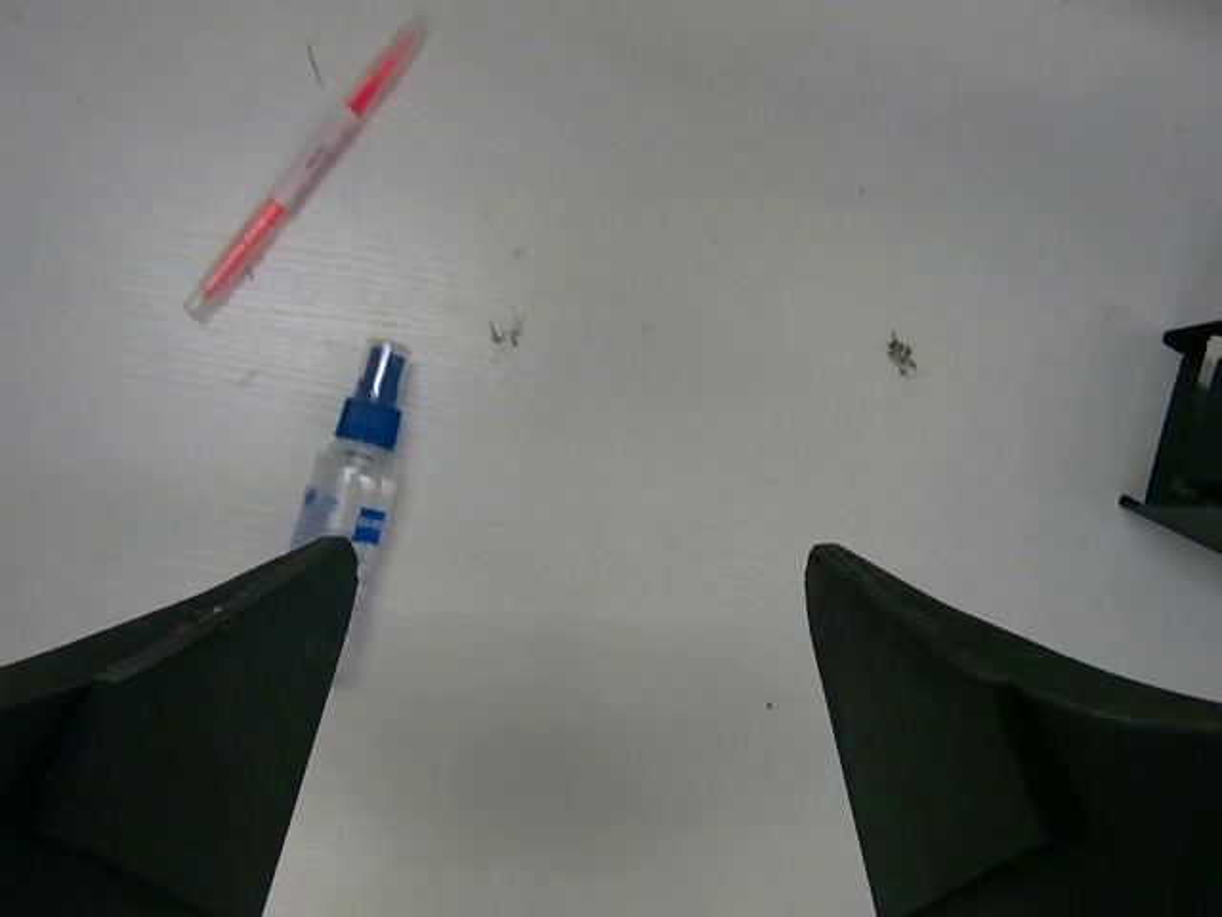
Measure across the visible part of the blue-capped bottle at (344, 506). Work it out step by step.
True size ≈ 3.2 cm
Edges: (304, 498), (390, 516)
Size in the image = √((390 - 304)² + (516 - 498)²) = 88 px
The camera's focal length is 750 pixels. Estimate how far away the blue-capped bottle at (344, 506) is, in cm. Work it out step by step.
Distance from the camera = focal length × true size / size in the image = 750 × 3.2 / 88 = 27.3 cm
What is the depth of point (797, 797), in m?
0.349
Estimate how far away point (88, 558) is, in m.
0.274
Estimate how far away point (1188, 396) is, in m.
0.412
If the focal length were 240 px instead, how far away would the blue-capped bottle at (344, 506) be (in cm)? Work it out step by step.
Distance from the camera = focal length × true size / size in the image = 240 × 3.2 / 88 = 8.7 cm
